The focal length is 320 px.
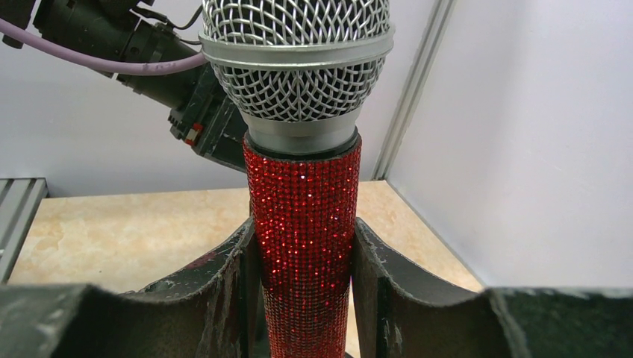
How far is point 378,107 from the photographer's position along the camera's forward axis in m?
0.76

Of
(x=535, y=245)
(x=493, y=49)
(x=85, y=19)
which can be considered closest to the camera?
(x=85, y=19)

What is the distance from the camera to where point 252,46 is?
0.07 metres

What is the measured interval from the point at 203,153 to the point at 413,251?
48.6cm

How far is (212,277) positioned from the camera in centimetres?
8.2

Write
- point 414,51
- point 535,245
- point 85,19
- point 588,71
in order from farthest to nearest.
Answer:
point 414,51
point 535,245
point 588,71
point 85,19

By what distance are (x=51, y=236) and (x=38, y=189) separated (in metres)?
0.12

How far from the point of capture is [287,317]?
12.7 cm

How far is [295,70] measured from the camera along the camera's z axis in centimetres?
7.2

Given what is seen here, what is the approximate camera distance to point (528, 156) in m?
0.53

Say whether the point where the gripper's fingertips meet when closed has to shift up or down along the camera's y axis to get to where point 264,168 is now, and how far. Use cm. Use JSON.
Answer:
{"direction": "up", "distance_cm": 2.4}

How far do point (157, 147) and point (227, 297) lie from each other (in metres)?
0.61

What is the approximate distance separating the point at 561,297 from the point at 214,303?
6.1 centimetres

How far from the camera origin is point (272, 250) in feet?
0.36

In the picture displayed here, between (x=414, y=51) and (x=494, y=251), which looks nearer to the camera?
(x=494, y=251)

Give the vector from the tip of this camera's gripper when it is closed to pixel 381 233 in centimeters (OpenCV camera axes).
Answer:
(13.5, 8.6, 50.2)

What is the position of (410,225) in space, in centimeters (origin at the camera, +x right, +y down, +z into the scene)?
(20.3, 9.6, 69.6)

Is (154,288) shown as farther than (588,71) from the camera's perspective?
No

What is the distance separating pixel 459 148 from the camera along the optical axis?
2.148ft

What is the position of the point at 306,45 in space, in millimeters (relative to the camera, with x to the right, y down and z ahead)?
(-2, -29, 70)

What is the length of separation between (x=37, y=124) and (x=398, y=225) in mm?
675

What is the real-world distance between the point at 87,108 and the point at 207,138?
40.6 cm

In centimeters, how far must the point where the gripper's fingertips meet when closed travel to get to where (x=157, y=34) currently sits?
21.0

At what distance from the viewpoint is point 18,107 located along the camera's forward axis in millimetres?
495

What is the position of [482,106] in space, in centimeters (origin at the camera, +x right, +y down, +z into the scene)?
(31.2, -14.1, 60.4)

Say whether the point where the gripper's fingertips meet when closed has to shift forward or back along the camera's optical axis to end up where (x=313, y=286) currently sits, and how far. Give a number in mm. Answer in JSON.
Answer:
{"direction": "back", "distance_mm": 33}
